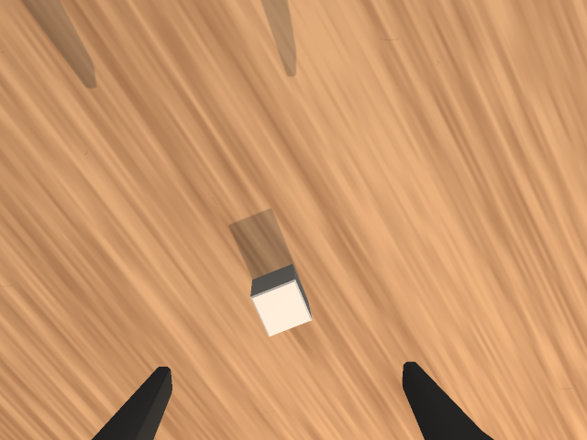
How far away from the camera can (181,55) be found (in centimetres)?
17.8

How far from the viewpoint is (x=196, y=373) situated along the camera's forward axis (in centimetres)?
21.6

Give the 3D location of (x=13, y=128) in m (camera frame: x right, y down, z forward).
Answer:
(-0.130, -0.042, 0.181)

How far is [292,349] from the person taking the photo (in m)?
0.217

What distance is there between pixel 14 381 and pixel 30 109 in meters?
0.145

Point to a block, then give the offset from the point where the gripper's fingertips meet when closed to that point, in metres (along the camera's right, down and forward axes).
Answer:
(280,300), offset (-0.004, -0.016, 0.050)

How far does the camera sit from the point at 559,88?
0.192 m

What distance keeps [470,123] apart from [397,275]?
0.281 feet

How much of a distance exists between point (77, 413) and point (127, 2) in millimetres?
215

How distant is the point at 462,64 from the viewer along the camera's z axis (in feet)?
0.612

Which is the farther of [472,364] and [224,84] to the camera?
[472,364]

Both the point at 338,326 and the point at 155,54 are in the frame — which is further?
the point at 338,326

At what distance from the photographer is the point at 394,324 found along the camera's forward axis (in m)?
0.217

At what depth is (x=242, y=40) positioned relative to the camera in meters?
0.178

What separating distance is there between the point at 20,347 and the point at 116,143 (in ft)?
0.401

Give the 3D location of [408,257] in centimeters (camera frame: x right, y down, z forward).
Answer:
(6.1, 2.0, 20.8)

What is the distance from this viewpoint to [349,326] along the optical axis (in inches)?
8.48

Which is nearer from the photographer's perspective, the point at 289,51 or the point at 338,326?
the point at 289,51
